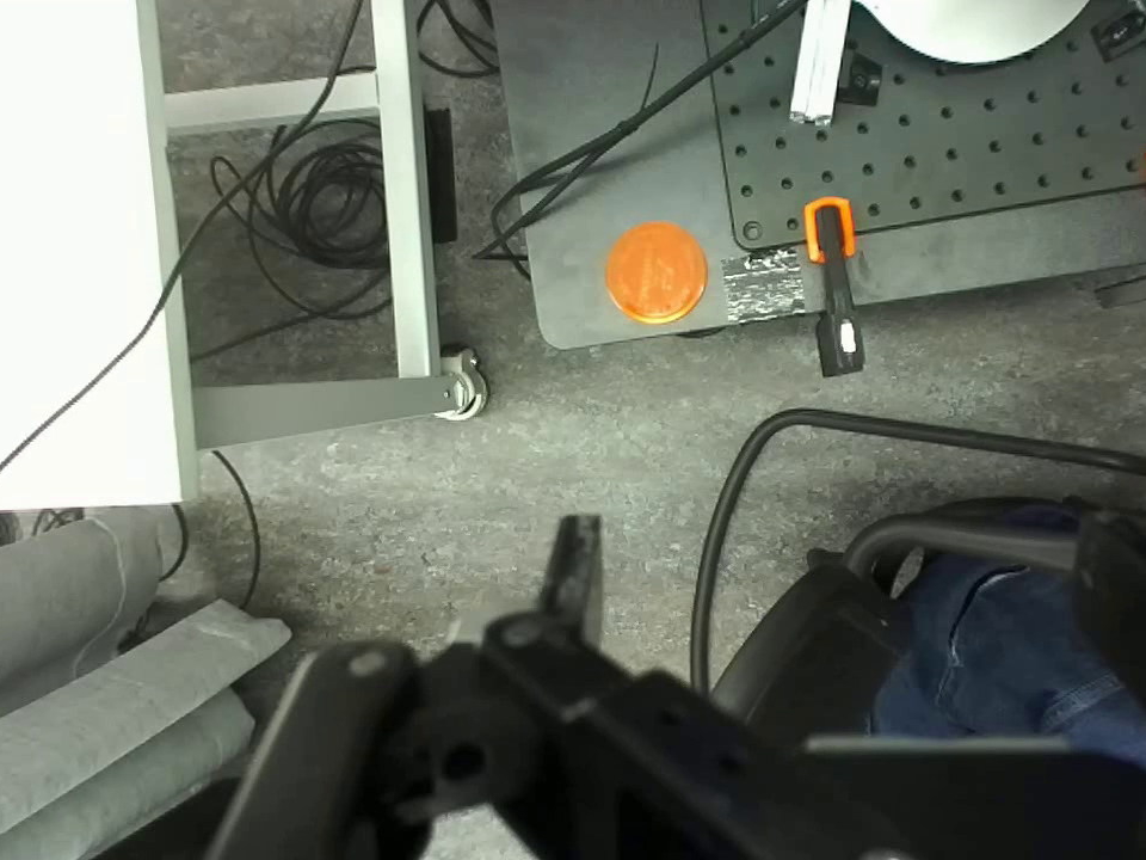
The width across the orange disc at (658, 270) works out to 7.1 centimetres.
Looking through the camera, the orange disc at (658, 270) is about 60.8 centimetres away.
